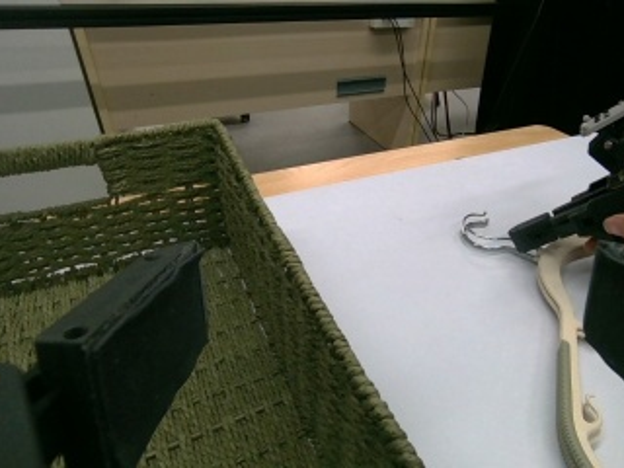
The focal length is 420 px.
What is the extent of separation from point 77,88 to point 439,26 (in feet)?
4.055

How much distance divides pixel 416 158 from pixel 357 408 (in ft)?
1.668

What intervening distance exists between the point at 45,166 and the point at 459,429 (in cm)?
33.3

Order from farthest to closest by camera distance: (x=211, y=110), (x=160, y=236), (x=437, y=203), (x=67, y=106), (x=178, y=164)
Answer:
(x=211, y=110), (x=67, y=106), (x=437, y=203), (x=160, y=236), (x=178, y=164)

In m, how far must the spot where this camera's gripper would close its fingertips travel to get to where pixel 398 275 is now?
0.271

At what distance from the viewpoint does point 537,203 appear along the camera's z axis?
0.473 m

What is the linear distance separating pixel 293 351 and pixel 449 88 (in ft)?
5.711

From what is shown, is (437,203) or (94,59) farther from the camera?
(94,59)

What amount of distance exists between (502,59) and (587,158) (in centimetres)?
100.3

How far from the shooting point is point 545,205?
470 millimetres

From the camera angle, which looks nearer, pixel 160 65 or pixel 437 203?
pixel 437 203

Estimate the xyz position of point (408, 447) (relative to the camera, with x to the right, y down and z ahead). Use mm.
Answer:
(30, 67, 130)

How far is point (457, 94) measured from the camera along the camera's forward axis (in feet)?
6.327

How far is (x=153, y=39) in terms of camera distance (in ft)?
4.204

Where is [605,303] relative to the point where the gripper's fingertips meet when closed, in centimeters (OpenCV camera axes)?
(4.2, 0.7, -2.9)

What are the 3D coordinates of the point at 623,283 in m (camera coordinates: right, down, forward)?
(0.062, 0.010, 0.078)

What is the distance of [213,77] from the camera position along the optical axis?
1400 mm

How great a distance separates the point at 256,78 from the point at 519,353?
134.8 cm

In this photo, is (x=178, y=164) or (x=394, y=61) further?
(x=394, y=61)

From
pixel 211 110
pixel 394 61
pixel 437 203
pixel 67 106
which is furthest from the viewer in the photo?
pixel 394 61

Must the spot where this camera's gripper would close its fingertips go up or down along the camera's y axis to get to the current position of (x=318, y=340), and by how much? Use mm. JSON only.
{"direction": "down", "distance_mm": 39}

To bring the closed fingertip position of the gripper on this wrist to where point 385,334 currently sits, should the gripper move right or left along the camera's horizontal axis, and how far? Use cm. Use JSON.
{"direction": "right", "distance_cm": 3.6}

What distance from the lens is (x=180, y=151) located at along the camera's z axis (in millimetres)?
350

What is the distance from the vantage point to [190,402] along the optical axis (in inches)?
10.75

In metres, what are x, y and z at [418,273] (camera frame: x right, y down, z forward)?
(0.097, 0.036, 0.378)

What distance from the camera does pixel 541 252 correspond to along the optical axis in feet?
1.267

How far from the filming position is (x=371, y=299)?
1.153ft
